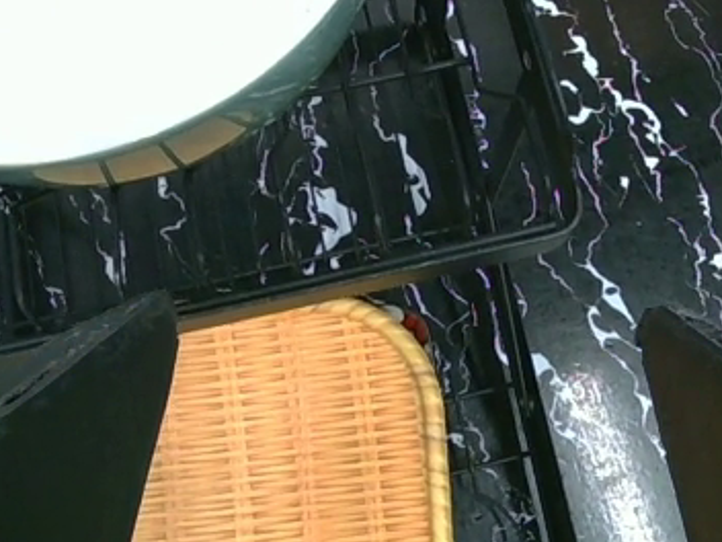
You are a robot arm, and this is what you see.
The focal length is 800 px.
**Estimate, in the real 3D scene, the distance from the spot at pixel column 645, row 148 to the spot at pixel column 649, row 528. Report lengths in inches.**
Around 8.4 in.

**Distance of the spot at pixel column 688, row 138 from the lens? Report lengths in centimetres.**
It's about 46.2 cm away.

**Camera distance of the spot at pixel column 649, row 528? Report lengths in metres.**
Approximately 0.424 m.

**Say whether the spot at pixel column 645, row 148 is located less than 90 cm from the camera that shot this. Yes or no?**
yes

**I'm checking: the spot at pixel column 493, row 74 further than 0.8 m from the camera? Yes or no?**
no

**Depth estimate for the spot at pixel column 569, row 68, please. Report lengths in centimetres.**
It's 47.6 cm away.

